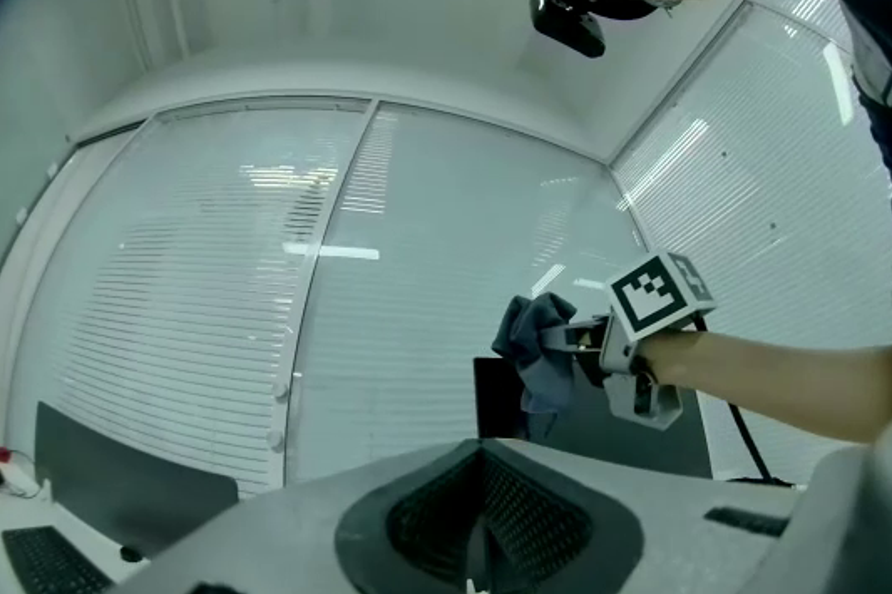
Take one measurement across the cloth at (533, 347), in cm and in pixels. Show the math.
Physical span ≈ 15.1 cm
Edge pixels: (530, 412), (536, 298)
Span in pixels = √((536 - 530)² + (412 - 298)²) = 114 px
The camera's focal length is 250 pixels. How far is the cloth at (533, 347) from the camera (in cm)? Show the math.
Distance from the camera = focal length · physical span / span in pixels = 250 · 15.1 / 114 = 33.1 cm
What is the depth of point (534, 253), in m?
0.792
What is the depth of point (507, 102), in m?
1.185
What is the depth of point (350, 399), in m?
0.482
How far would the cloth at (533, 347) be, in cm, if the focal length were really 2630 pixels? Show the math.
Distance from the camera = focal length · physical span / span in pixels = 2630 · 15.1 / 114 = 348.4 cm
